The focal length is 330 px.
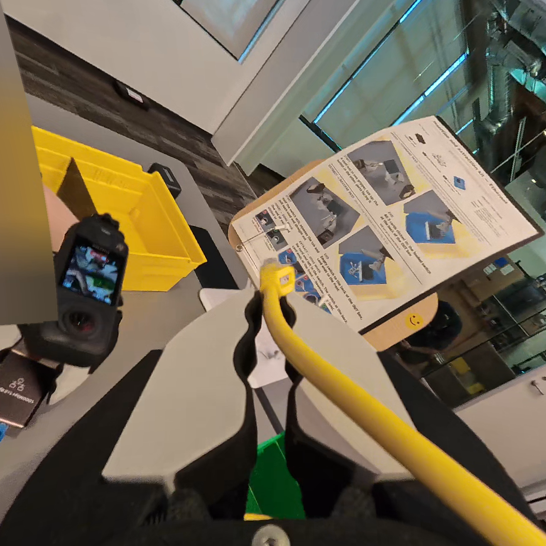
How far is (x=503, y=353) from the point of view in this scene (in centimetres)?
381.9

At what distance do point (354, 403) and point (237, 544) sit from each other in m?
0.034

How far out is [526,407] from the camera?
321.5 centimetres

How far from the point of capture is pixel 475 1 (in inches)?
164.86

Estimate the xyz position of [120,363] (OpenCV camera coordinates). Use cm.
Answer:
(-20.6, 12.8, 44.2)

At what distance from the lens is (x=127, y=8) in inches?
104.44

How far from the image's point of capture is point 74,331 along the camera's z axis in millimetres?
201

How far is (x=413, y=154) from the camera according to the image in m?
0.591

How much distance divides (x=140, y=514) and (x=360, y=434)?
45 mm

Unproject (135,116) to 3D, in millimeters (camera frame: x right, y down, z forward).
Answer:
(-1090, -1206, 2856)

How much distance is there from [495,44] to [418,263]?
15.393 feet

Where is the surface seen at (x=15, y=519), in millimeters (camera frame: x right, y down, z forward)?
(-44, 43, 53)

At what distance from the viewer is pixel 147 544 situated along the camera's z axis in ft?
0.150

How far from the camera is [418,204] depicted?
548 millimetres

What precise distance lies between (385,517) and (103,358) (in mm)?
203

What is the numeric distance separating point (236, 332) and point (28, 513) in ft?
0.204

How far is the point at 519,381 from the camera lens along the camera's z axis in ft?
10.606
